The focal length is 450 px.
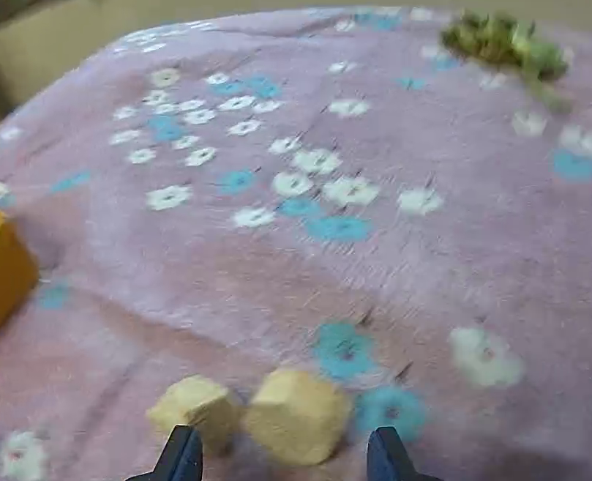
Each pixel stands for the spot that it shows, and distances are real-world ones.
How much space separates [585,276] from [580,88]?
0.671ft

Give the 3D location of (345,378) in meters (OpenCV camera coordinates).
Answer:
(0.017, 0.045, 0.143)

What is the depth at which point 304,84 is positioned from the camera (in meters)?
0.324

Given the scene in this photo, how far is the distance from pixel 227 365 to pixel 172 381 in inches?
0.86

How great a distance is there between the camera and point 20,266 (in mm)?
204

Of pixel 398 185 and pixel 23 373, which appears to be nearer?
pixel 23 373

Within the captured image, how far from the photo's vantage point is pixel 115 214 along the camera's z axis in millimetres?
243

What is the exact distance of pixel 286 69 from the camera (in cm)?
35.2

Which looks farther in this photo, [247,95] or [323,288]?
[247,95]

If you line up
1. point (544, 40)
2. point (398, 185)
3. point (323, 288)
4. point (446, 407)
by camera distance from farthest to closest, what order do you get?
point (544, 40) → point (398, 185) → point (323, 288) → point (446, 407)

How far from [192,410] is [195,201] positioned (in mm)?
137

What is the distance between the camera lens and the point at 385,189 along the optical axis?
0.217 m

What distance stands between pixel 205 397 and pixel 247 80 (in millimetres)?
286

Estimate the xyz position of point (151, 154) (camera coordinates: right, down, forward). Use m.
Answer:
(-0.096, -0.061, 0.290)

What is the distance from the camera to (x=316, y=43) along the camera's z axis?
389 mm

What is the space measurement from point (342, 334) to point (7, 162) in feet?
1.152

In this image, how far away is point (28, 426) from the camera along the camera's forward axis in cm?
14.7

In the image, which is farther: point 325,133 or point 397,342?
point 325,133

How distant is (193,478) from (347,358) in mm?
71

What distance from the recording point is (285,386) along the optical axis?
4.96 inches

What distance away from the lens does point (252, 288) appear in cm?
17.9

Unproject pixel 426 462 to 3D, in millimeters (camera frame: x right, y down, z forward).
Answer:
(40, 64, 118)

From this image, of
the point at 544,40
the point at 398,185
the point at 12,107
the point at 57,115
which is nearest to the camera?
the point at 398,185
